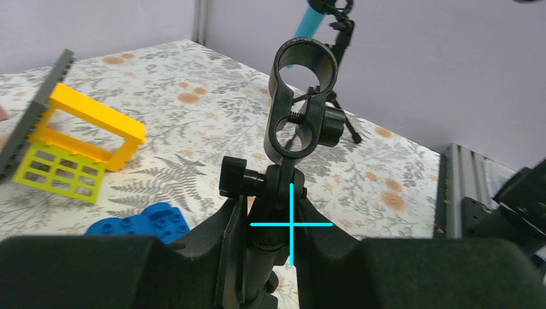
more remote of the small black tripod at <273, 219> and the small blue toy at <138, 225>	the small blue toy
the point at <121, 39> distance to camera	24.1 in
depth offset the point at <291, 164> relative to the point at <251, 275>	-1.2 in
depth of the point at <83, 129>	15.6 in
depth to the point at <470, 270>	1.2 in
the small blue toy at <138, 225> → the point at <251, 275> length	6.4 in
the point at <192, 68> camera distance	24.9 in
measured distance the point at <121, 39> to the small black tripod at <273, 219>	26.2 in
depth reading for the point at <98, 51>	22.9 in
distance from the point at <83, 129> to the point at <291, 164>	15.8 in
